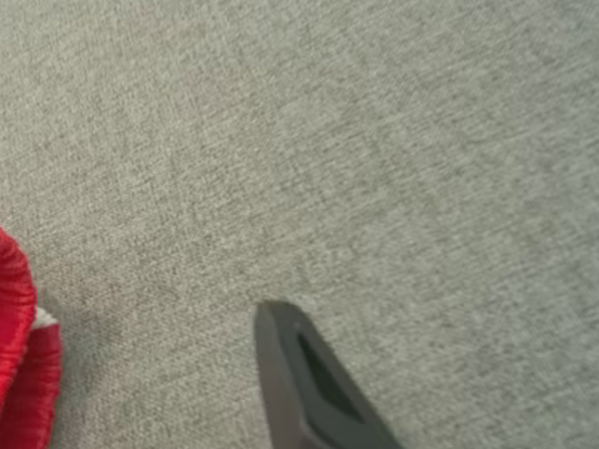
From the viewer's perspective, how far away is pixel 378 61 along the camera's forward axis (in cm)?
17.1

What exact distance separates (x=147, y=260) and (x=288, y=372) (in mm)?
70

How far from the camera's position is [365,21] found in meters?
0.180

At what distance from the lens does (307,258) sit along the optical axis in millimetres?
146

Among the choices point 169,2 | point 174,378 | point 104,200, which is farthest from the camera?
point 169,2

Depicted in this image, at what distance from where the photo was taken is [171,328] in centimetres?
14.4

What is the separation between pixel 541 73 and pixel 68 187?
0.336 feet

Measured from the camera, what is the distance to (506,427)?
0.122 metres

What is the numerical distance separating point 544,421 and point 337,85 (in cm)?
8.2

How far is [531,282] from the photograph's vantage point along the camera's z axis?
0.134 metres

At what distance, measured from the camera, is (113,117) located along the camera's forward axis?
0.185m

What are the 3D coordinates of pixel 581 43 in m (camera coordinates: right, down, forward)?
(0.052, -0.034, 0.160)

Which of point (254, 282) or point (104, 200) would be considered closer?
point (254, 282)

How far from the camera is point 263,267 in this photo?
147 mm

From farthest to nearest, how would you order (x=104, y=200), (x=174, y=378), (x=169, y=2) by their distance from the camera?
(x=169, y=2)
(x=104, y=200)
(x=174, y=378)

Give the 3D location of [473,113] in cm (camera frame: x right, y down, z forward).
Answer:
(3.2, -2.1, 15.7)

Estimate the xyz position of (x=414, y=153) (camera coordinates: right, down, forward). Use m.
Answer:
(0.021, -0.014, 0.154)

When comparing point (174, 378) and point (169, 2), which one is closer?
point (174, 378)

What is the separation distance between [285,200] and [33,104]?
8.9 centimetres

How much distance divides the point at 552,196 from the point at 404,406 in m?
0.046

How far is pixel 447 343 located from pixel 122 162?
0.085m

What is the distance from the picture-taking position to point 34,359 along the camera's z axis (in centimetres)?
13.9
